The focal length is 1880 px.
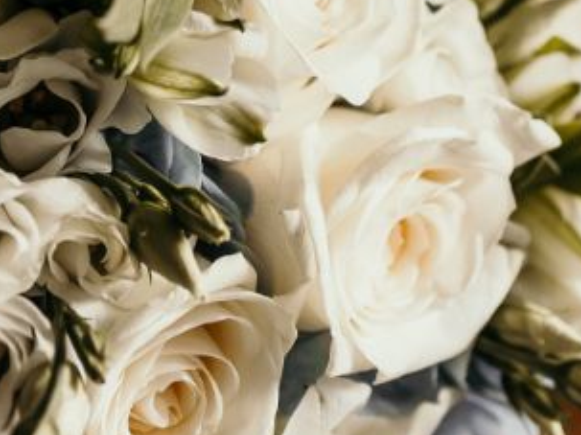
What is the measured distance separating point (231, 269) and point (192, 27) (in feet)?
0.24

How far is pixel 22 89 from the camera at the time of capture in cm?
52

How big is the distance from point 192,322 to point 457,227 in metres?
0.10

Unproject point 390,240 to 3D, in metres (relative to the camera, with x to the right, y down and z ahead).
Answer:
(0.03, 0.01, 0.60)

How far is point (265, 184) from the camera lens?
0.57 metres

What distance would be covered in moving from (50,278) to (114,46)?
71 millimetres

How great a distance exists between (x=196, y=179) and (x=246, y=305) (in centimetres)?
4

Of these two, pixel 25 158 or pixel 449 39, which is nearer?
pixel 25 158

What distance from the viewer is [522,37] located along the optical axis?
69 cm

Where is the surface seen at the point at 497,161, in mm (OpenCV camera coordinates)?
(64, -17, 600)

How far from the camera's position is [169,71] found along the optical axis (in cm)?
53

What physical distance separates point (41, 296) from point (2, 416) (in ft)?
0.13

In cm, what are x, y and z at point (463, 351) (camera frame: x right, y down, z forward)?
(6, 5, 64)

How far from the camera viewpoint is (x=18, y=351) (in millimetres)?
514

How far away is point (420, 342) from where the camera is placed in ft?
1.96

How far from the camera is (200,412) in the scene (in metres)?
0.56

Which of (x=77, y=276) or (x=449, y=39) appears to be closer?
(x=77, y=276)

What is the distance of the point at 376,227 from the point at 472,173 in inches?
1.6

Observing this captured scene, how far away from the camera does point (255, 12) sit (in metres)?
0.56

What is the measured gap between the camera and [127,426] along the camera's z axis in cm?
55
